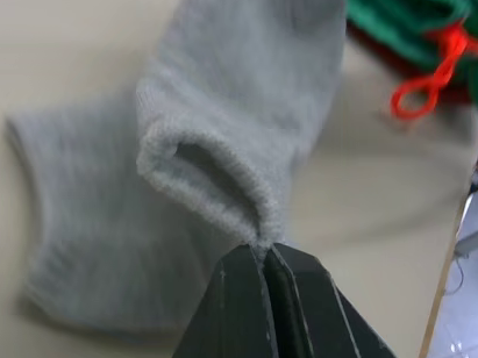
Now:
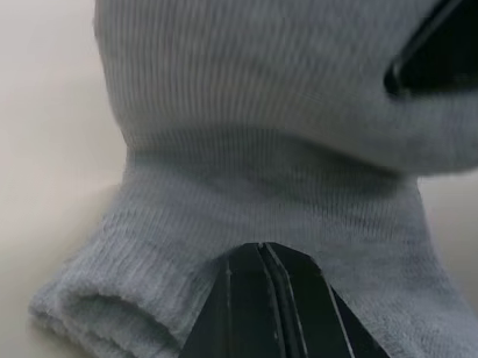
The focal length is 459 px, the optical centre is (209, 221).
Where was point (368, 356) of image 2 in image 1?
on the gripper
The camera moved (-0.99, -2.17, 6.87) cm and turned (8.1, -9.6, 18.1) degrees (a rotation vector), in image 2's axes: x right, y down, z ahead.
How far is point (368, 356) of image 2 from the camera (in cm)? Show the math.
Match in image 1: it moves with the camera, so can't triangulate
Estimated depth ≈ 6.3 cm
